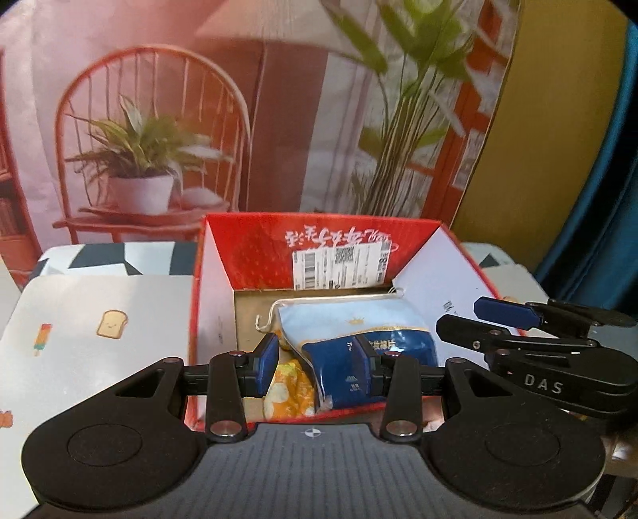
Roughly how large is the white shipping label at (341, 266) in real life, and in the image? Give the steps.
True span ≈ 12.8 cm
Endpoints: (293, 272), (387, 262)
Span in the image = √((387 − 293)² + (272 − 262)²) = 95 px
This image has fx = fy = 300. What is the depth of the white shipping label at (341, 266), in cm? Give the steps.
Depth = focal length × true span ÷ span in the image = 300 × 12.8 ÷ 95 = 40.4 cm
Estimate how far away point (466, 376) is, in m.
0.082
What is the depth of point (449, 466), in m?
0.043
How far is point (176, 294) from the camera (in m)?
0.371
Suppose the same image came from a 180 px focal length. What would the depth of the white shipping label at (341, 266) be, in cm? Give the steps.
Depth = focal length × true span ÷ span in the image = 180 × 12.8 ÷ 95 = 24.3 cm
